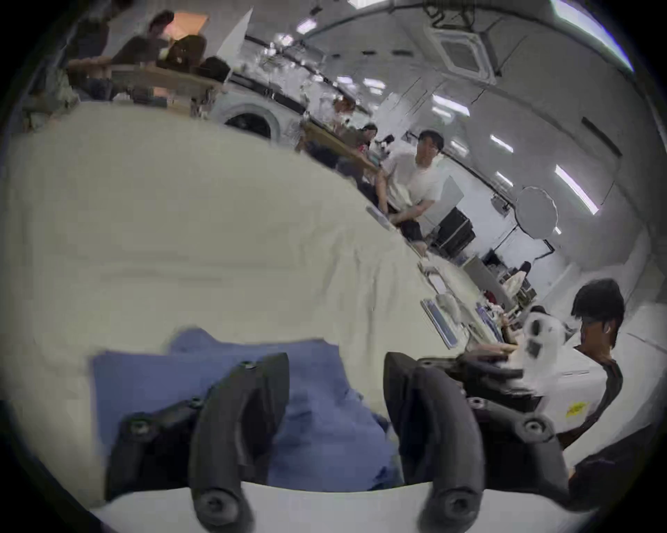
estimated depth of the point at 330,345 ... 22.3 centimeters
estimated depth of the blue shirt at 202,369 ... 11.8 centimeters
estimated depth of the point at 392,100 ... 481.5 centimeters
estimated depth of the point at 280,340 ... 19.4 centimeters
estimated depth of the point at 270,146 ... 76.2 centimeters
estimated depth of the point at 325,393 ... 17.0 centimeters
